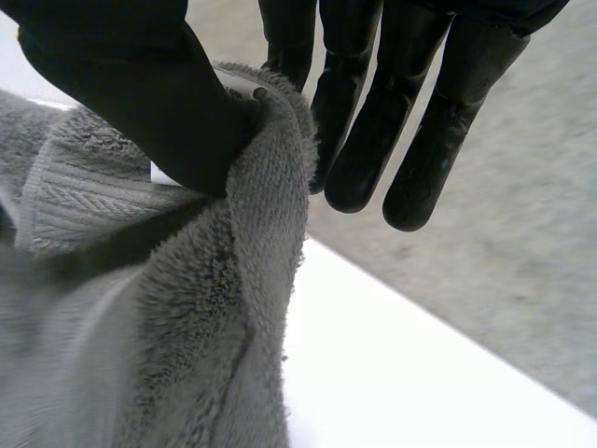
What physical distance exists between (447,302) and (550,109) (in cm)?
35.1

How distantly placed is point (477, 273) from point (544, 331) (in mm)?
137

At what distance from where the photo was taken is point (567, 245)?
1.866 ft

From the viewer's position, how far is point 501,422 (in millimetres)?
441

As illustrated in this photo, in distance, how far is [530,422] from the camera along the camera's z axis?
1.547 ft

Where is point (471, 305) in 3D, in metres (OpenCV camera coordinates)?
(0.307, 0.147, 0.637)

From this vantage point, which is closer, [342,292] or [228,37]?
[342,292]

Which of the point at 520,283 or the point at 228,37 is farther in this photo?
the point at 228,37

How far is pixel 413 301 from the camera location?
67.0 cm

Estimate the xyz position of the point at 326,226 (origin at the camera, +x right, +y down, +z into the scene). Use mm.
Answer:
(62, 11, 727)

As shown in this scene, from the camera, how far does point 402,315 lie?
0.60m

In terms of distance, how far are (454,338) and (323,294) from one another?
254 millimetres

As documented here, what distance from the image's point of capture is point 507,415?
0.46 meters

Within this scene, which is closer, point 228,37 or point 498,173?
point 498,173

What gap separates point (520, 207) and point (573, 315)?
0.619 feet

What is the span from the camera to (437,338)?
579 mm

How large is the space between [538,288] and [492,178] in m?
0.19

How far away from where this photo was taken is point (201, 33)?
2.607 ft

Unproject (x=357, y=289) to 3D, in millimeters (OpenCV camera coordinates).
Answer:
(104, 114, 612)

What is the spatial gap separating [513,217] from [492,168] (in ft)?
0.29

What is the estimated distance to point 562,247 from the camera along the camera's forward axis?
1.878ft
